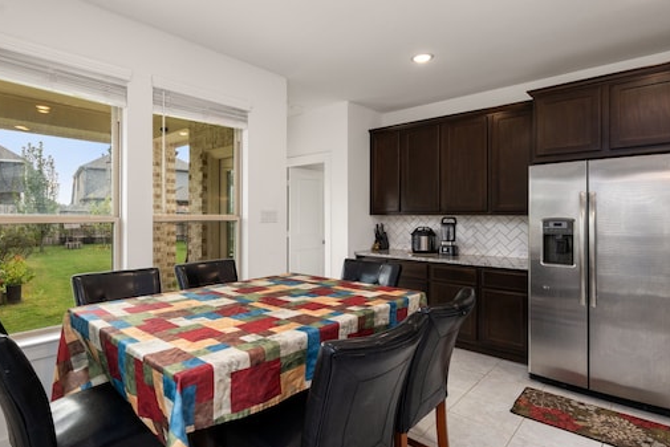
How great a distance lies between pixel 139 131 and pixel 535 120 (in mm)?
3237

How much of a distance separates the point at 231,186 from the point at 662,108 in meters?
3.36

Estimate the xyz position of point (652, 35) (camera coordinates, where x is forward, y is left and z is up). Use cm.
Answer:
(315, -239, 143)

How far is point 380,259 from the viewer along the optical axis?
4.60 meters

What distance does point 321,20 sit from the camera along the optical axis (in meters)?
2.77

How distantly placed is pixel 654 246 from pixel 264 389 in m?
2.93

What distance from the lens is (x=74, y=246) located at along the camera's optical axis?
8.11 feet

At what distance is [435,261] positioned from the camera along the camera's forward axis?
13.5 feet

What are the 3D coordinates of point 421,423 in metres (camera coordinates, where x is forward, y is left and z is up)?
(2.62, -0.55, -1.32)

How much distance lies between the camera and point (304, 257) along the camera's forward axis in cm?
540

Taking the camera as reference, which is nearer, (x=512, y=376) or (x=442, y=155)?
(x=512, y=376)

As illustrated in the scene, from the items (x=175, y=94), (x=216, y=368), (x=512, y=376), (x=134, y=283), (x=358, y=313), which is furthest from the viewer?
(x=512, y=376)

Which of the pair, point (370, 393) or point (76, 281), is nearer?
point (370, 393)

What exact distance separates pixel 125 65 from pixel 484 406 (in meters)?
3.53

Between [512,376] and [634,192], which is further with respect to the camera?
[512,376]

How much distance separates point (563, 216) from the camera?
3.21m

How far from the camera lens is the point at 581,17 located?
9.32ft

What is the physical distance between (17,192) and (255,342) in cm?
199

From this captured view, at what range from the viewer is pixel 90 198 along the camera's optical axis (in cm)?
254

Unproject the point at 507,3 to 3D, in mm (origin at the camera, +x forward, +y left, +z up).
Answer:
(2625, -1113, 1441)

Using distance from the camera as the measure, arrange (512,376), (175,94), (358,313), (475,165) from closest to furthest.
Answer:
(358,313) → (175,94) → (512,376) → (475,165)

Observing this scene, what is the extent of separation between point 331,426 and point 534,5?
9.36 feet

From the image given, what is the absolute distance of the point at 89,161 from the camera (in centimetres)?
255
